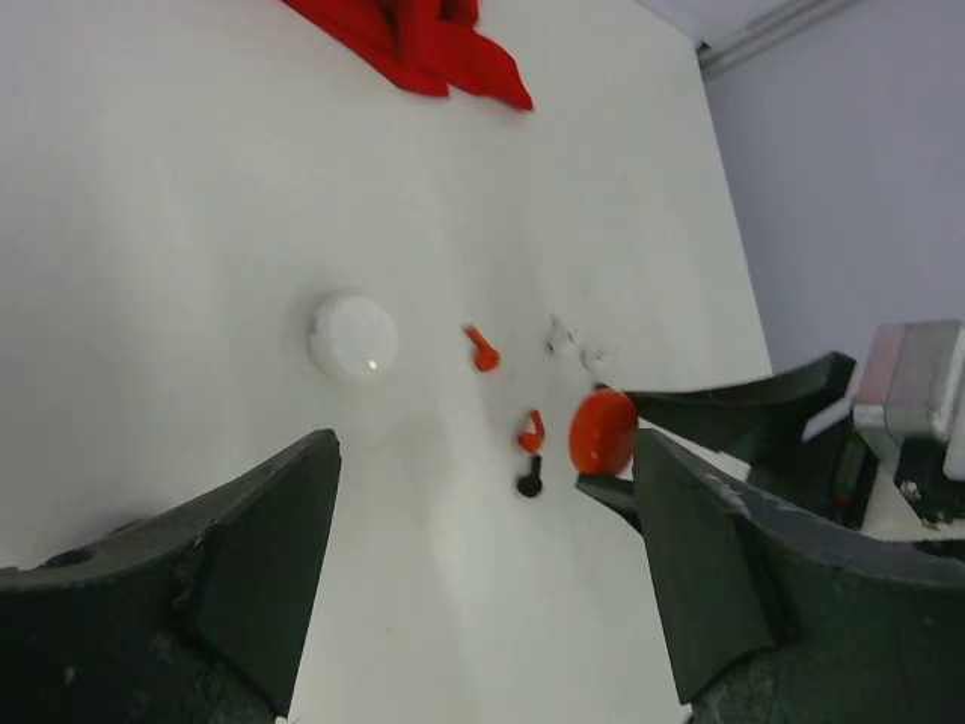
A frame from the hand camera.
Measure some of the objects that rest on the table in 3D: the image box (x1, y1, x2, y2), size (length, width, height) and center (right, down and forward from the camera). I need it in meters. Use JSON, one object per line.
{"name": "small white plastic piece", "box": [308, 294, 398, 383], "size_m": [0.045, 0.041, 0.020], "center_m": [-0.069, -0.010, 0.303]}

